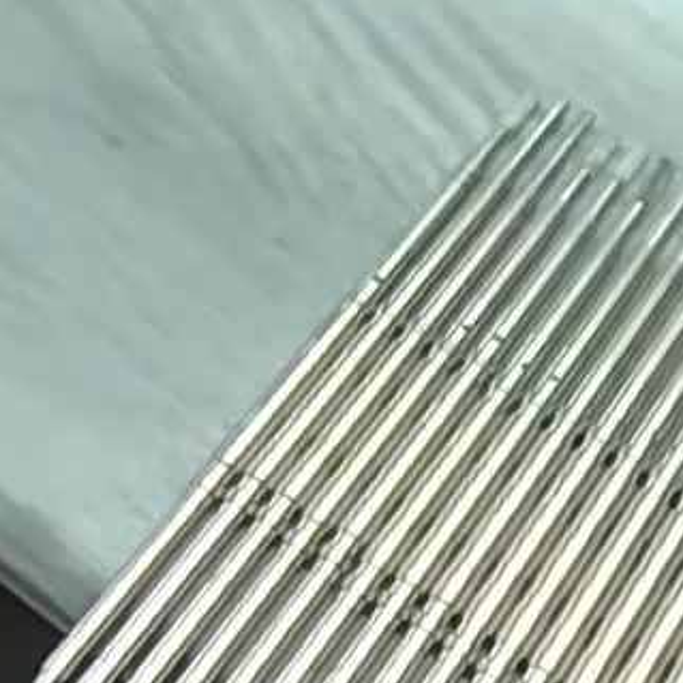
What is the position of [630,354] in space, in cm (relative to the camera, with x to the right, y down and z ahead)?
(8.2, 0.4, 39.1)

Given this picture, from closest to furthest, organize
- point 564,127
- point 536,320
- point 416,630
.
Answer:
point 416,630 < point 536,320 < point 564,127

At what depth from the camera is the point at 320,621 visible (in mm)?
340

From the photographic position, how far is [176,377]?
0.385m

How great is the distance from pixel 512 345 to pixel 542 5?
146 millimetres

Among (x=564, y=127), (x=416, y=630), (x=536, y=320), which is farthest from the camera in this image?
(x=564, y=127)

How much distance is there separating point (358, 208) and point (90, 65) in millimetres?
102

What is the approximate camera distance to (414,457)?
0.367 meters

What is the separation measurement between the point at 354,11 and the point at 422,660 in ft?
0.766

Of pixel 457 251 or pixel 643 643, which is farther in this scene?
pixel 457 251

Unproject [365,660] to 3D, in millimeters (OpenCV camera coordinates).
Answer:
(6, 80, 334)

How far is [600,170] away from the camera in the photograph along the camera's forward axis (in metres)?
0.432

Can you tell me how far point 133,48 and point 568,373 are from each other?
0.182 m

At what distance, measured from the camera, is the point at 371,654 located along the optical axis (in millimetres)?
335

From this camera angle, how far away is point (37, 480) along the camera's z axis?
1.196ft

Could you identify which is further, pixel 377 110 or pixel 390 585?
pixel 377 110

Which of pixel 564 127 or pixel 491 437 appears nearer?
pixel 491 437

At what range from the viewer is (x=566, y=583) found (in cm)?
34.9

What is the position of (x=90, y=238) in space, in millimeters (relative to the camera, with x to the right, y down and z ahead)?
(-76, -31, 406)

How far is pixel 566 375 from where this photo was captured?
38.5 centimetres

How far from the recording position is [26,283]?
0.396m

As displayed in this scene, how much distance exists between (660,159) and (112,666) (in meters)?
0.235
